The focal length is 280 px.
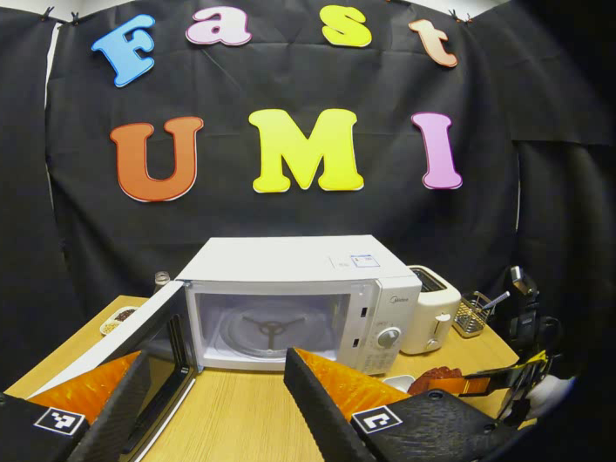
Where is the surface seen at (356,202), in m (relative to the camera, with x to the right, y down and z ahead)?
(0.156, -0.098, 0.861)

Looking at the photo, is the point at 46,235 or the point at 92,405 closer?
the point at 92,405

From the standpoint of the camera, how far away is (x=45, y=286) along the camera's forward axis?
1.924ft

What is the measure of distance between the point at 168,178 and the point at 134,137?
0.628 feet

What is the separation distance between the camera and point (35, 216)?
0.55m

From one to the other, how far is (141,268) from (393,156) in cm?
90.4

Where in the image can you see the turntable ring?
(269,330)

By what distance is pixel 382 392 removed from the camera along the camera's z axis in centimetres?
9.9

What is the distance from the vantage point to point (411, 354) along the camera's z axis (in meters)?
0.56

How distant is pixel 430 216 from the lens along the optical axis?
892mm

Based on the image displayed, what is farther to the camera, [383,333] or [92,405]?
[383,333]

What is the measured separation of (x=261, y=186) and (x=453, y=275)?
2.487 feet

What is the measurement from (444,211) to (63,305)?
4.518 ft

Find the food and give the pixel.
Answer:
(438,374)

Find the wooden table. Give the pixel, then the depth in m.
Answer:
(234, 438), 0.308 m

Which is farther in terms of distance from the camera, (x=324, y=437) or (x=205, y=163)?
(x=205, y=163)

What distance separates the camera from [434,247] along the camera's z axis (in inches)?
35.59

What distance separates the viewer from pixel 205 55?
686mm

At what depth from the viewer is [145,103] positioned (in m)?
0.67

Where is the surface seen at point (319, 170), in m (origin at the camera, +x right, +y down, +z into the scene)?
(0.041, -0.207, 0.837)
